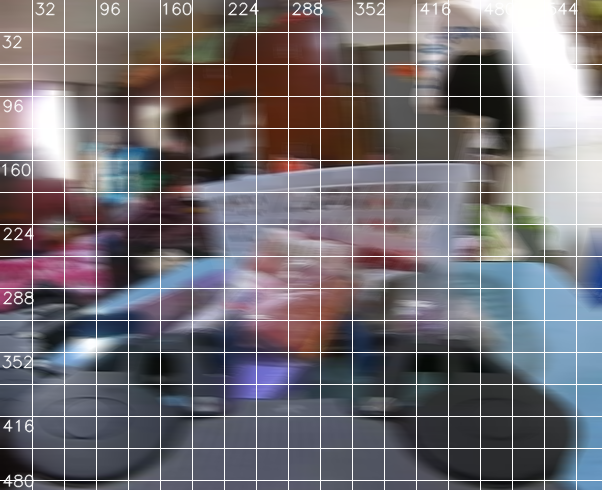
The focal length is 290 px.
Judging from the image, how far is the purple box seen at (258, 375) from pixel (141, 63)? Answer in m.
4.14
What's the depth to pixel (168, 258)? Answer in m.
1.03
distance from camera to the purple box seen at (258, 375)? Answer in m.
0.12
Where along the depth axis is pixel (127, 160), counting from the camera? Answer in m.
2.80
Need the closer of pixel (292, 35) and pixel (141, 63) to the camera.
pixel (292, 35)
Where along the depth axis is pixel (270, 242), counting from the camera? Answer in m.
0.23
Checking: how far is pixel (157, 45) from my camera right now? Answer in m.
2.73
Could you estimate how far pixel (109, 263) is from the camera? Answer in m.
0.95
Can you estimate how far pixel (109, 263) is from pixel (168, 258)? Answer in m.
0.25
